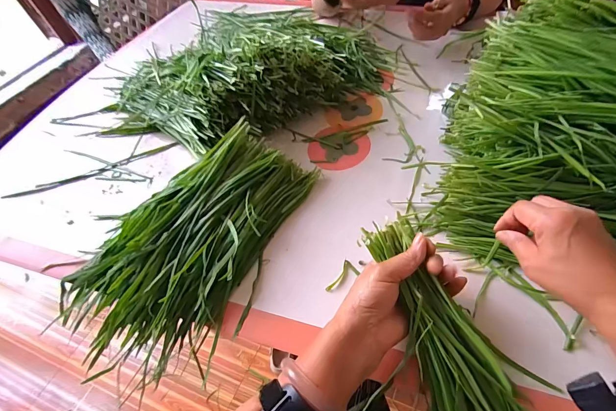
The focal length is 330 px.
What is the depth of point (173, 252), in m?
0.372
